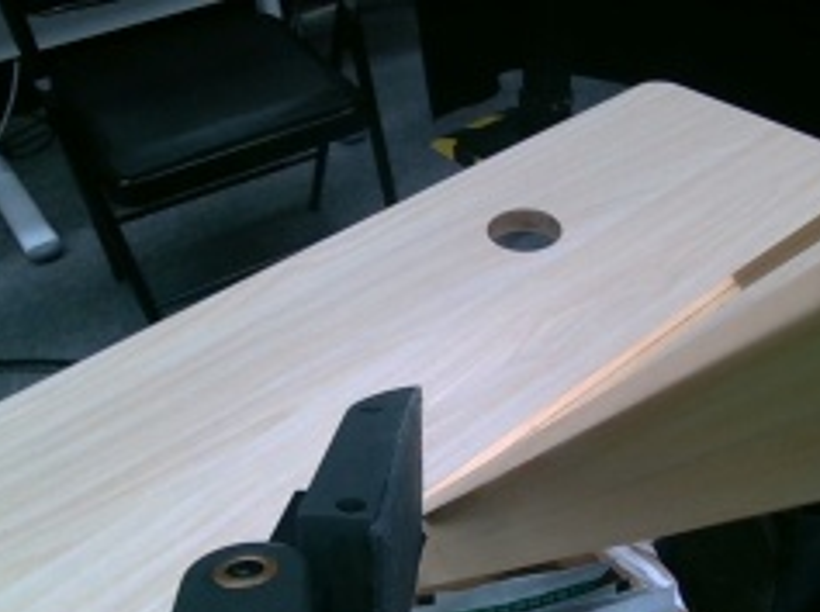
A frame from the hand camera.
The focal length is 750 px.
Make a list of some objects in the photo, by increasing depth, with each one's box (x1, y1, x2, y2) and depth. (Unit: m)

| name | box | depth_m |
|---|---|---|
| tea bag packet | [605, 543, 675, 588] | 0.251 |
| black folding chair | [0, 0, 394, 322] | 1.065 |

